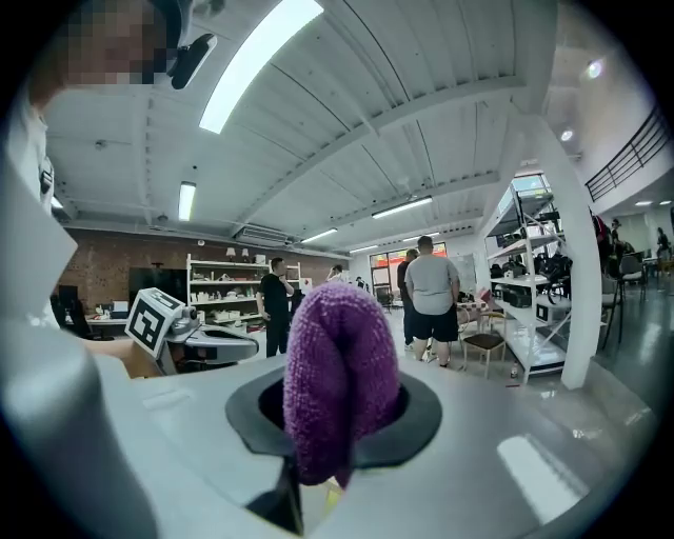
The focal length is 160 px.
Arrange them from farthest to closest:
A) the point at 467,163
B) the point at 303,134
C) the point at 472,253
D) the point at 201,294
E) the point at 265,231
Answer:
the point at 472,253
the point at 265,231
the point at 201,294
the point at 467,163
the point at 303,134

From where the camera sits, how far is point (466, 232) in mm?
4595

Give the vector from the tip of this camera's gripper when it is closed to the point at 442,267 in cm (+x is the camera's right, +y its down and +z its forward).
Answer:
(117.5, -8.1, 144.8)

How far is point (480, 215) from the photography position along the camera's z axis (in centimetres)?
336.6

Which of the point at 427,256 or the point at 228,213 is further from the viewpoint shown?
the point at 228,213

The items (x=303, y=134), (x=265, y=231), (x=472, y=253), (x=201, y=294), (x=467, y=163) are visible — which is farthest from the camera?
(x=472, y=253)

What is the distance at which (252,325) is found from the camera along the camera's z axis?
3.539 metres

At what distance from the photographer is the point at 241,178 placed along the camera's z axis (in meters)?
2.003

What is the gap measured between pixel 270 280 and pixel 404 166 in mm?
2626

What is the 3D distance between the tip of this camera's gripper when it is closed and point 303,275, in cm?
519.6

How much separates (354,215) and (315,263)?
257.5 cm

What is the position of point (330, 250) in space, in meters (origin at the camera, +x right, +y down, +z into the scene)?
(-0.206, -0.690, 5.320)

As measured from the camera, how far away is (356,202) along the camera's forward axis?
124.63 inches

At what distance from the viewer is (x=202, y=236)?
10.356ft

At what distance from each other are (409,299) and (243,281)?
3.520 metres

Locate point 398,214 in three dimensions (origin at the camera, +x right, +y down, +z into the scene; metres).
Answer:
(1.611, -1.456, 3.831)

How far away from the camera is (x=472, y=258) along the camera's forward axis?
4.561 metres

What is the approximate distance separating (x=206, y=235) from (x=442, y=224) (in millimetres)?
6323

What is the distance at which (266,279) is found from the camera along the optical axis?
2.073 metres

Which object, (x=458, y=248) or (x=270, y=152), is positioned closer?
(x=270, y=152)

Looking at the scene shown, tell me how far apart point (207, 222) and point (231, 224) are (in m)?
0.548

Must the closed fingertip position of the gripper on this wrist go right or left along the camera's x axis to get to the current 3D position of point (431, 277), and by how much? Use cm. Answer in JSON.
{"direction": "right", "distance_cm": 107.4}

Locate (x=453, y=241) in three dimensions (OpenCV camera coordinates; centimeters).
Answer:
(419.6, -103.7, 490.9)

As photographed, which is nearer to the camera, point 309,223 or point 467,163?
point 467,163

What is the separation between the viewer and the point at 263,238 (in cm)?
381.8

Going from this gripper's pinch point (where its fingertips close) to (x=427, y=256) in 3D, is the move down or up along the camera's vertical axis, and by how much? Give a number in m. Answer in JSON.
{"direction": "up", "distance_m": 0.216}

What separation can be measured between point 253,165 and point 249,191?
614 mm
